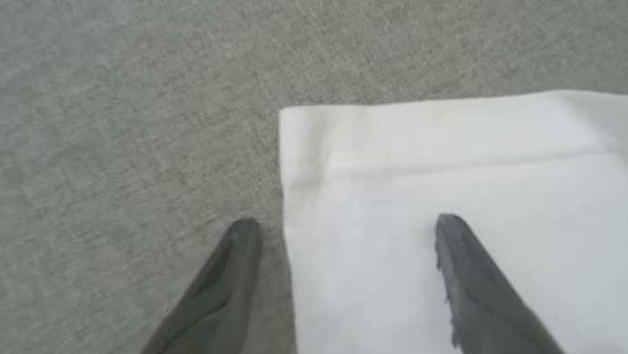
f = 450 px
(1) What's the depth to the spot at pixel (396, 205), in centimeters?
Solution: 10.7 cm.
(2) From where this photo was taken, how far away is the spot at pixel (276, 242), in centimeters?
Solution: 10.6 cm.
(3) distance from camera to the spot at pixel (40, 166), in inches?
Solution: 4.3 in.
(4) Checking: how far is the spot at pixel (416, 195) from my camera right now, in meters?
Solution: 0.108 m.
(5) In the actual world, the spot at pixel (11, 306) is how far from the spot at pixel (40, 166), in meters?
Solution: 0.032 m.
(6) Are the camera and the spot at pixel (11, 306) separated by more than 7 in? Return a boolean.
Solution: False
